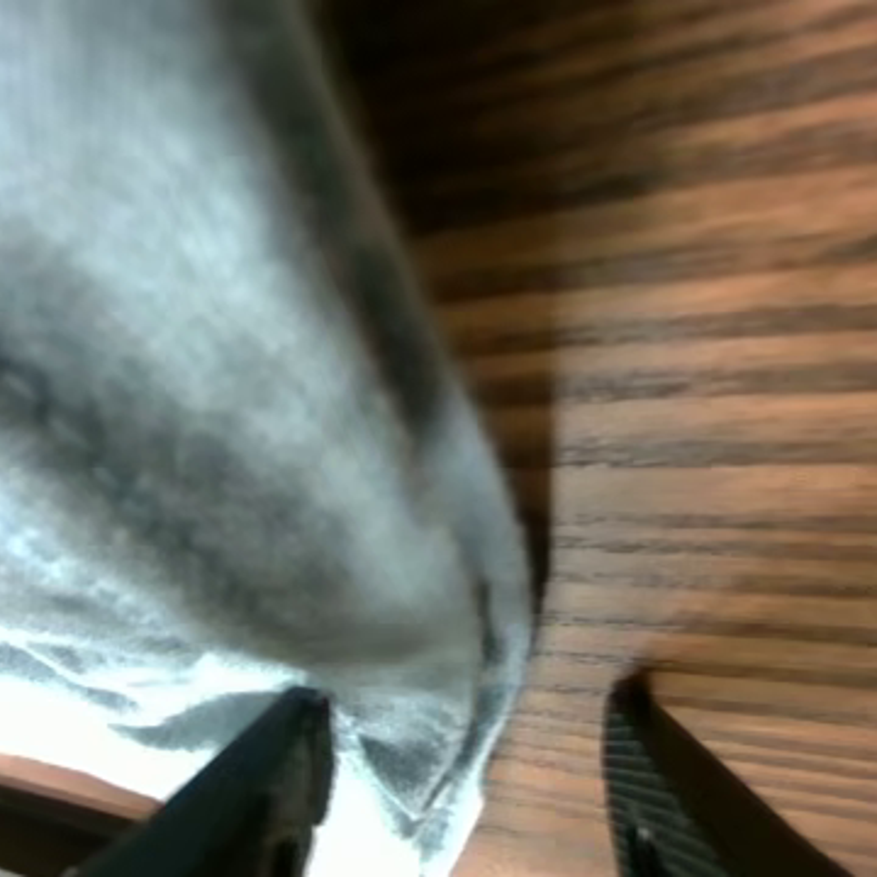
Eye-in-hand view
What would it take, sideways and vertically, for the arm to point at the cloth at [101, 488]?
A. left: 0.040 m and down: 0.030 m B. right: 0.040 m and up: 0.030 m C. right: 0.040 m and down: 0.030 m D. left: 0.040 m and up: 0.030 m
D
